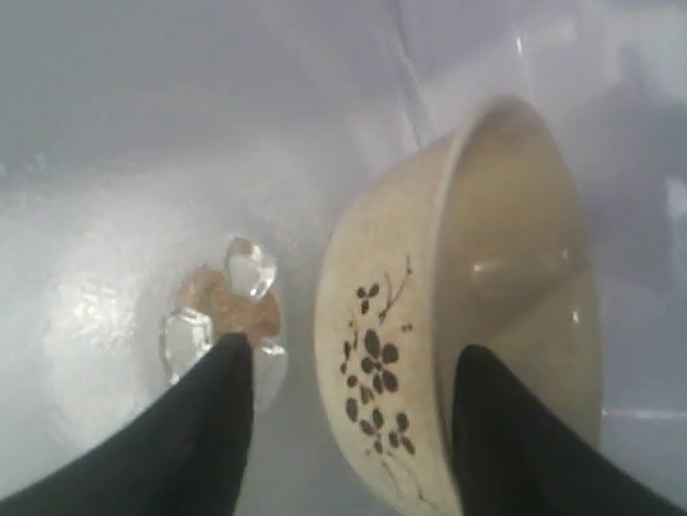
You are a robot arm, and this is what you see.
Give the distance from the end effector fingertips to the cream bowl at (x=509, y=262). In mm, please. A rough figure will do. 97
